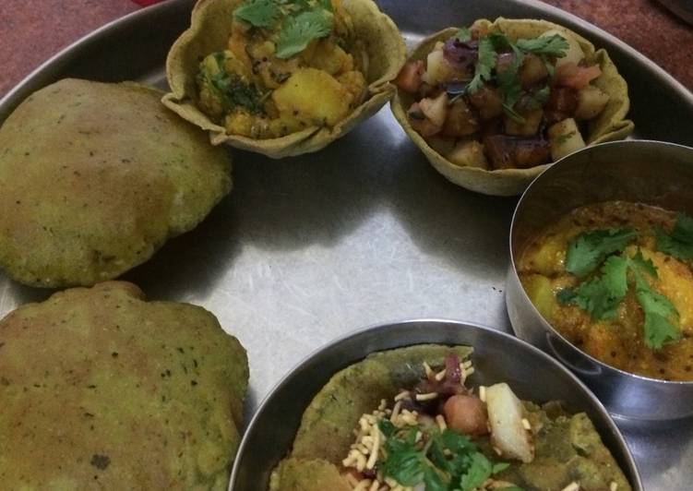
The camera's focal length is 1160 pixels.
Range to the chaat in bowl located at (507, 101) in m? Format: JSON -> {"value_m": 0.442}
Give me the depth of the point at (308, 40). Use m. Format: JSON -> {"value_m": 0.441}
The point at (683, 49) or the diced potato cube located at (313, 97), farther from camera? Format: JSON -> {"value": "point at (683, 49)"}
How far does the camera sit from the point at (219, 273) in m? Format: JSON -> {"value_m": 0.459}
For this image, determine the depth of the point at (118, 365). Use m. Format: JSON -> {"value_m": 0.390}
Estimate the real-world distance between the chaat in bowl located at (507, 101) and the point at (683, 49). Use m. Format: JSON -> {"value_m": 0.136}
